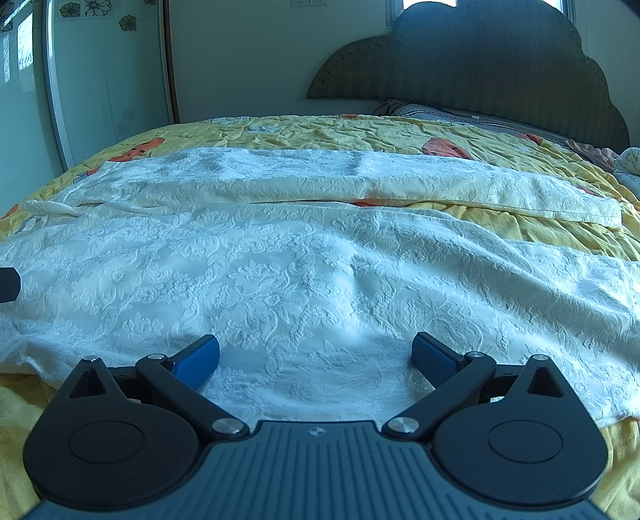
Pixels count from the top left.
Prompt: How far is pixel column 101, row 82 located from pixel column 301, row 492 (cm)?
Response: 139.0 cm.

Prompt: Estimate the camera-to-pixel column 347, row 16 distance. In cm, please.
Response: 102.0 cm.

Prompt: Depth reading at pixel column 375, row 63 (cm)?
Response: 113.1 cm.

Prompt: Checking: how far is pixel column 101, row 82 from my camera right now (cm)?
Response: 78.6 cm.

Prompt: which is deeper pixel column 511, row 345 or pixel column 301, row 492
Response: Pixel column 511, row 345.

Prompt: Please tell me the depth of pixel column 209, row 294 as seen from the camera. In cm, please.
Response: 17.6 cm.

